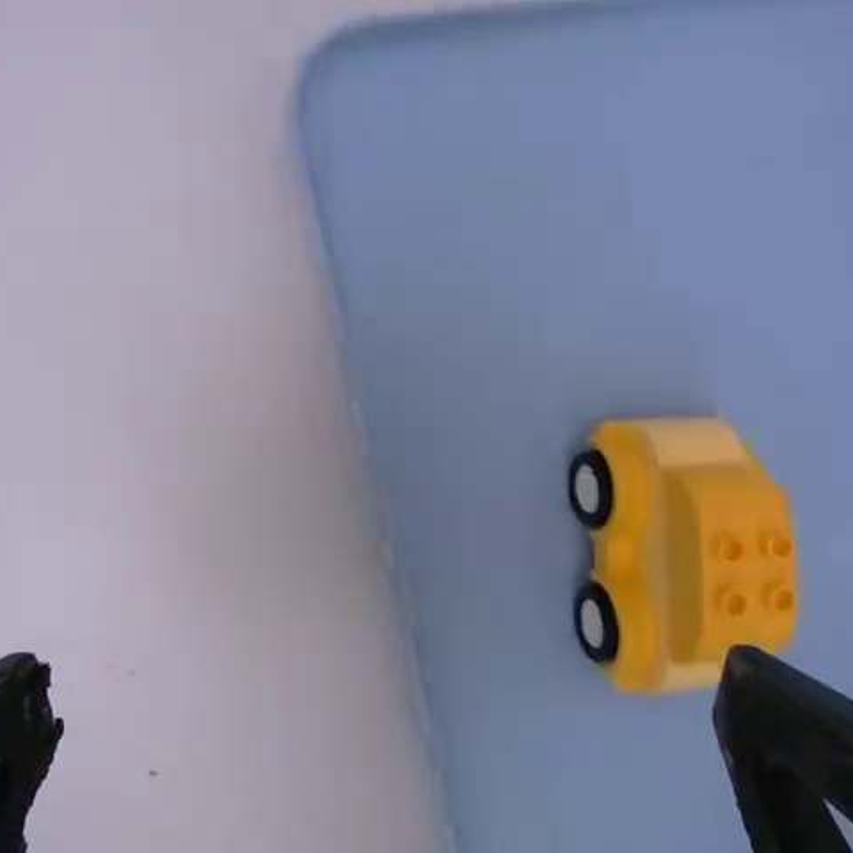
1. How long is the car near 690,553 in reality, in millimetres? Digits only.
89
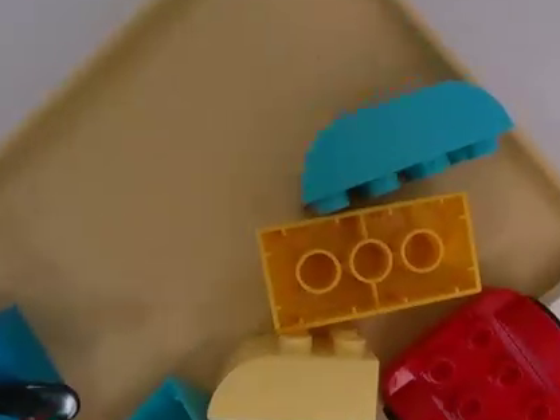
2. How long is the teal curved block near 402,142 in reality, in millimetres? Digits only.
63
